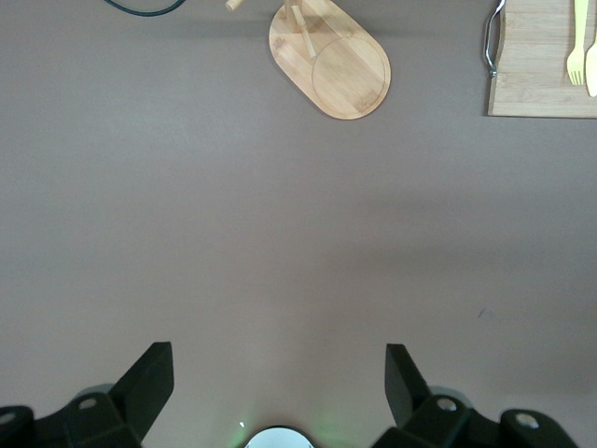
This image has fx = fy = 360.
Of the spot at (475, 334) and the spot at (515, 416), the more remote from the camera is the spot at (475, 334).
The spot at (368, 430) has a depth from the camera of 0.73m.
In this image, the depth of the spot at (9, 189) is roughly 0.64m.
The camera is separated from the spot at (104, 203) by 0.64m.
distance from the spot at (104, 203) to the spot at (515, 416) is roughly 0.69m
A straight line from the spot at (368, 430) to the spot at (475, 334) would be 0.29m long.
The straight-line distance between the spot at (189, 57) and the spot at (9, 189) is 0.40m.
